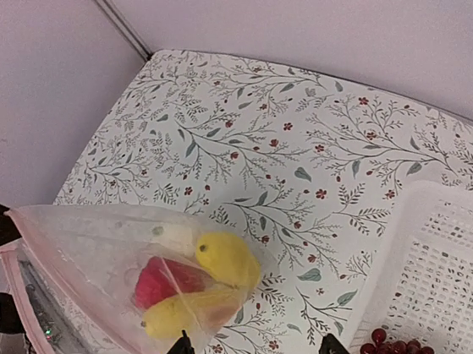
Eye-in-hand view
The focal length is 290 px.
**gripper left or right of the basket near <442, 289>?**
left

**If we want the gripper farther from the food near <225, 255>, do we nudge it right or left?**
right

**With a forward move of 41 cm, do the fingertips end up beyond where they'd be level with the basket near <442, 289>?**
yes

